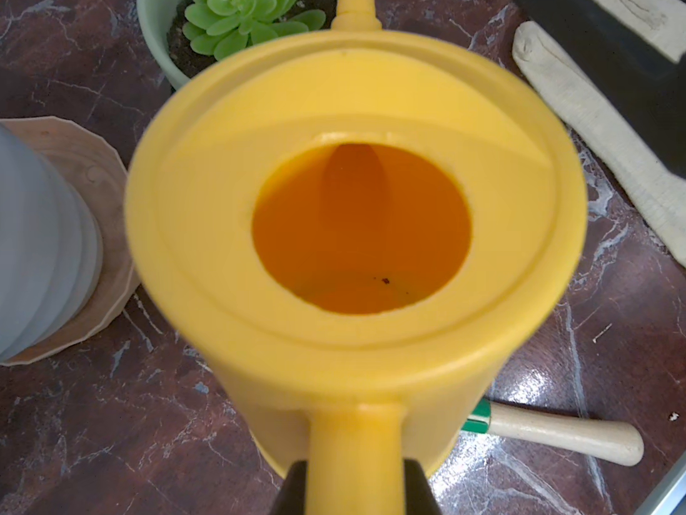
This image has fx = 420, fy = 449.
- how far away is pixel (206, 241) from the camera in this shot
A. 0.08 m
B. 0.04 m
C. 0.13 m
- A.
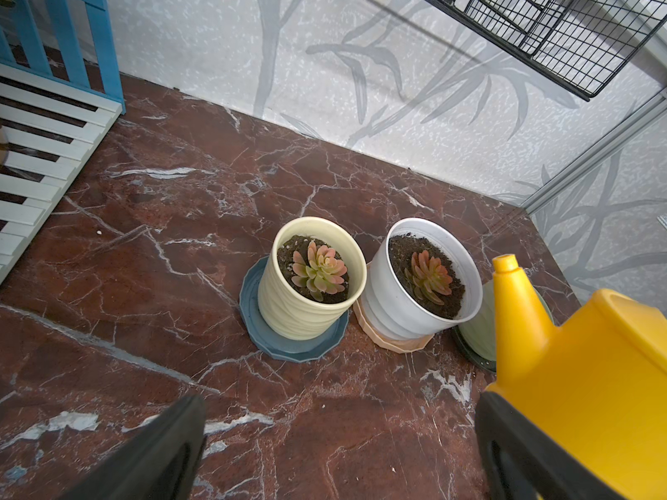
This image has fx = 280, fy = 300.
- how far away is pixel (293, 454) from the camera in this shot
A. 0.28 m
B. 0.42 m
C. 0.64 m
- A.
